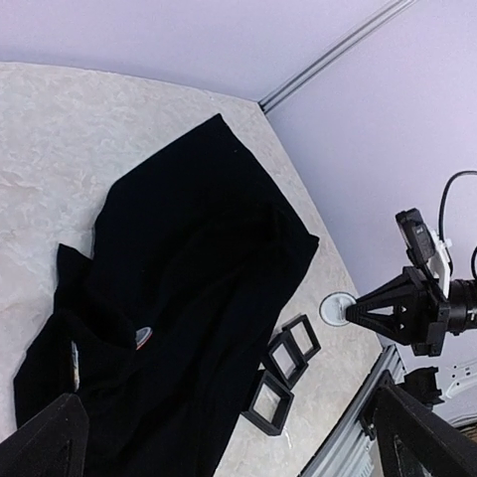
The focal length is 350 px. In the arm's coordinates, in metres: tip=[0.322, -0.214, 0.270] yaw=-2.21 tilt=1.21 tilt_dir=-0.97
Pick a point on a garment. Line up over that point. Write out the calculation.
Garment: pixel (203, 248)
Going straight down, the gripper lands at: (34, 426)
Gap right in the image ≈ 0.167 m
Gap up in the image ≈ 0.265 m
Image right, in the arm's axes = (cos(yaw), sin(yaw)) = (cos(-2.21), sin(-2.21)) = (-0.597, -0.803)
Image up, in the arm's axes = (-sin(yaw), cos(yaw)) = (0.803, -0.597)
Move = gap right × image right + gap up × image up = 0.167 × (-0.597, -0.803) + 0.265 × (0.803, -0.597) = (0.113, -0.292) m
Goal = tip + move = (0.322, -0.214) + (0.113, -0.292) = (0.435, -0.506) m
Distance to move = √(0.113² + (-0.292)²) = 0.313 m
Lined up already (within 0.02 m)? 0.313 ≥ 0.02, so no
